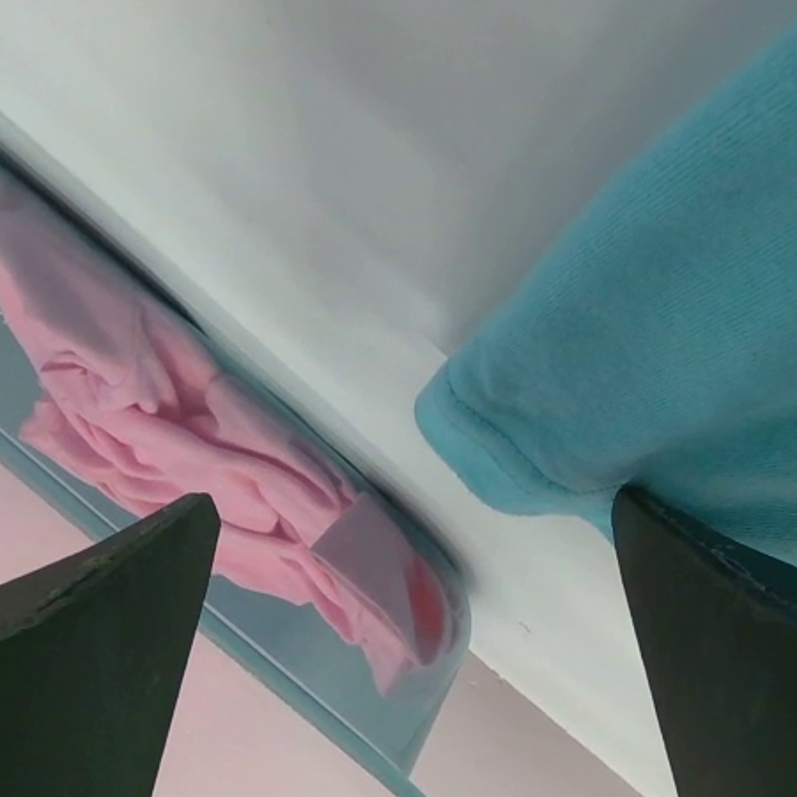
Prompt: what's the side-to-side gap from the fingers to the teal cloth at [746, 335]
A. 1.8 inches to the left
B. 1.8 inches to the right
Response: B.

